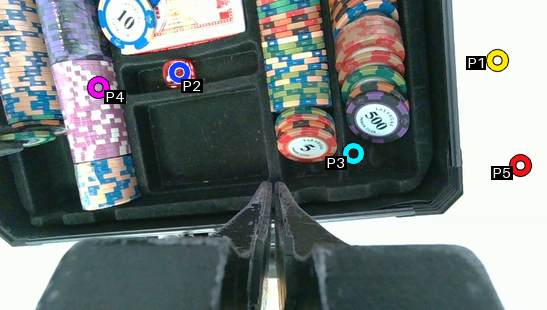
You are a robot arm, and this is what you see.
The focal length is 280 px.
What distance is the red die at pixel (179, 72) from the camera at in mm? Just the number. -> 190
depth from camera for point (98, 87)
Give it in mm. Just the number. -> 186
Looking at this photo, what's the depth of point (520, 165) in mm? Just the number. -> 194
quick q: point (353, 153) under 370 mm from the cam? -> yes
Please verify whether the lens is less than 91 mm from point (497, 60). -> no
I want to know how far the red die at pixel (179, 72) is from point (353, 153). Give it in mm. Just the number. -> 131
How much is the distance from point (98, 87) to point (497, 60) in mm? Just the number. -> 270
